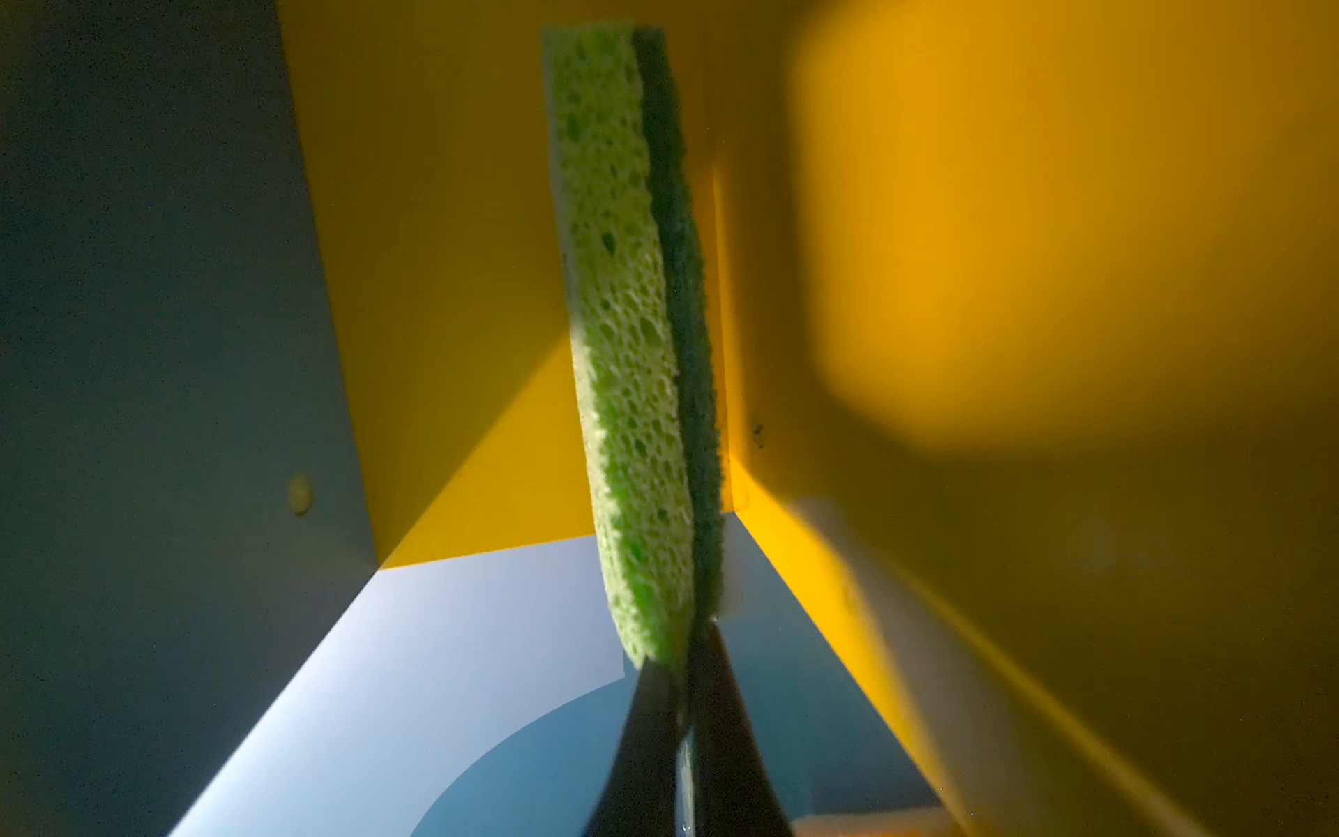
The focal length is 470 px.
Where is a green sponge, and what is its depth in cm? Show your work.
Position in the image: (616, 144)
Edge pixels: (573, 354), (708, 338)
Apparent span = √((708 - 573)² + (354 - 338)²) = 136 px
True span ≈ 2.4 cm
Distance from the camera = focal length · true span / apparent span = 470 · 2.4 / 136 = 8.3 cm
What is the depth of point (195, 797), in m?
0.082
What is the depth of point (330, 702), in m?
0.503
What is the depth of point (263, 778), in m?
0.509
